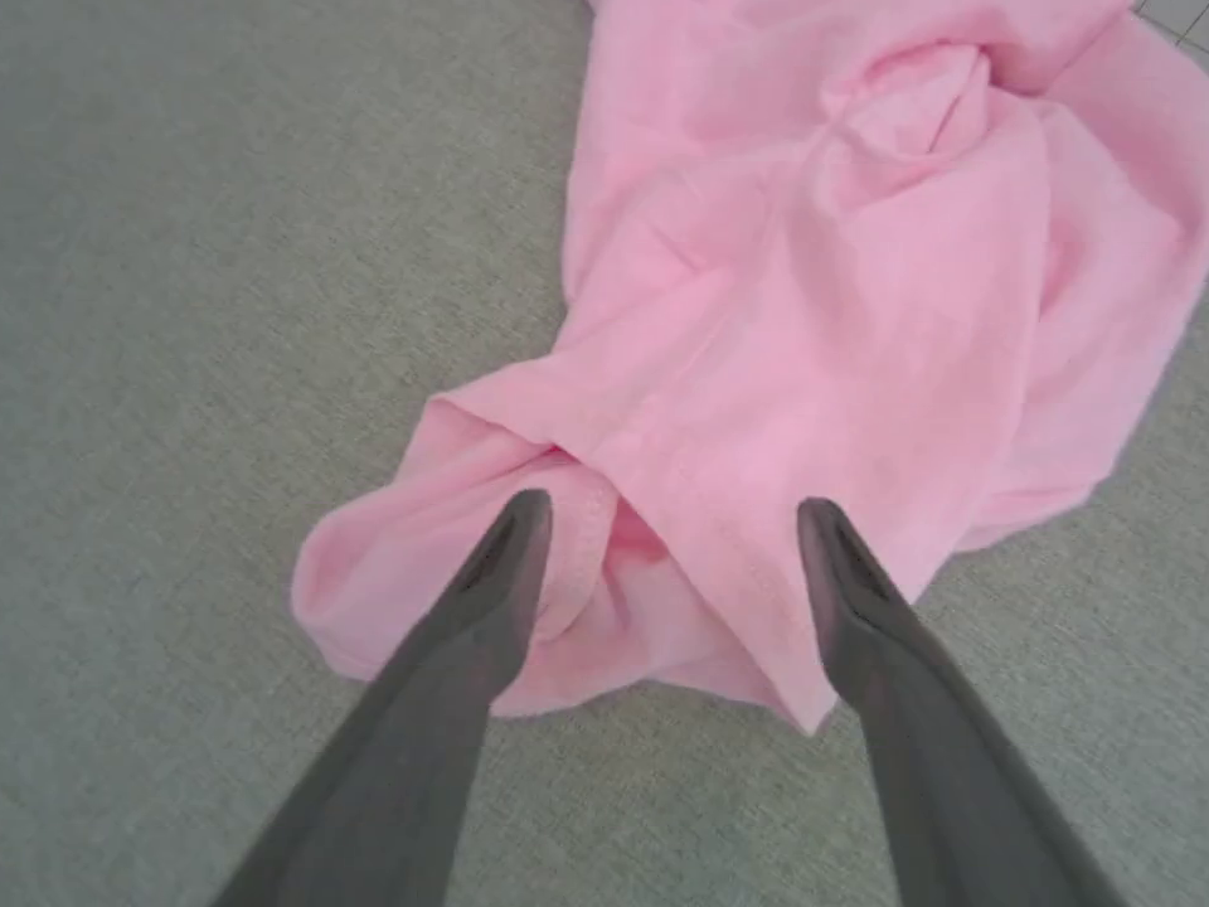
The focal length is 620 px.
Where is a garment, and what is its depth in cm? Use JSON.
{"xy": [896, 234], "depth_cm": 12.9}
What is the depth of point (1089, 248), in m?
0.136
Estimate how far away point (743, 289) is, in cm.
13.8
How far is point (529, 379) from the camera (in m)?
0.144
